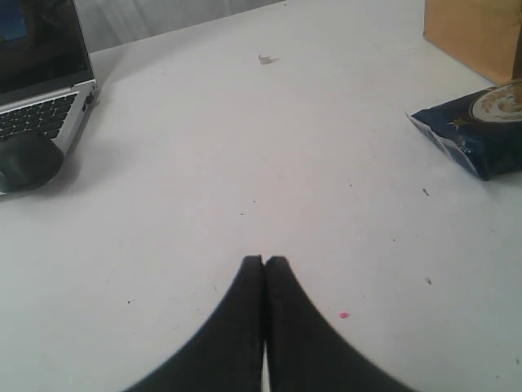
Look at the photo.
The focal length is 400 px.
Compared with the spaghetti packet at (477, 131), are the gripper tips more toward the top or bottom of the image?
Bottom.
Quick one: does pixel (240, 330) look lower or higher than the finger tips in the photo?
Lower.
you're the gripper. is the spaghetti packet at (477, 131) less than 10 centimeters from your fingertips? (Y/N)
N.
